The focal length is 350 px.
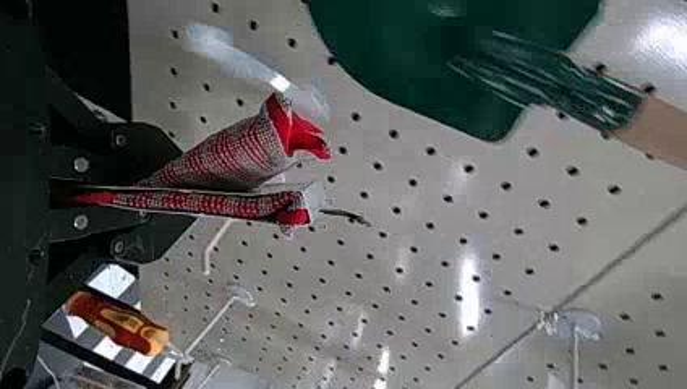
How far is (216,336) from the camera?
0.470 m

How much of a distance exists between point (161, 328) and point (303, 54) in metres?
0.291

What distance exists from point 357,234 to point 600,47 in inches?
8.18

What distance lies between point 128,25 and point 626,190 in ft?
1.216

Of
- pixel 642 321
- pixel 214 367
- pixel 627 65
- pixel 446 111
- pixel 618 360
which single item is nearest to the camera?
pixel 446 111

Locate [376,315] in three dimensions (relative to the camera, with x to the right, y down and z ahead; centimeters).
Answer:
(3.3, 12.4, 35.5)

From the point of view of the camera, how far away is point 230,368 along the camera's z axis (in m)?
0.507

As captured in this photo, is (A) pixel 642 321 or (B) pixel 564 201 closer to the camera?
(B) pixel 564 201

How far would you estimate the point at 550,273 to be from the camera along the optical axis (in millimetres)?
273

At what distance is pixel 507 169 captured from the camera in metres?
0.240

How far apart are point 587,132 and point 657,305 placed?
0.158 metres

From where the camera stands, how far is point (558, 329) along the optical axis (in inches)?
11.66

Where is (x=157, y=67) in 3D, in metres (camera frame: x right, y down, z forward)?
(-0.147, -0.100, 0.275)

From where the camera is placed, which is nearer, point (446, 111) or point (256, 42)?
point (446, 111)

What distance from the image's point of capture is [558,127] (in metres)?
0.218

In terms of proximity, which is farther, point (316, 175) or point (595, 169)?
point (316, 175)

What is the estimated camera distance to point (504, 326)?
0.315m

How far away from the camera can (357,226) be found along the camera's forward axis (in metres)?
0.300

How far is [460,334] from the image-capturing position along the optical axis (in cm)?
33.6

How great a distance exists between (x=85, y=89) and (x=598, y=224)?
0.419 metres

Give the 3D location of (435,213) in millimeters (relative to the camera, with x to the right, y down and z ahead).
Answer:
(71, 15, 273)

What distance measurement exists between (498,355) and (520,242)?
142 mm

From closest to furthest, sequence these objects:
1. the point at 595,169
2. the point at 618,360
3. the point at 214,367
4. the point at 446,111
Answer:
the point at 446,111 → the point at 595,169 → the point at 618,360 → the point at 214,367
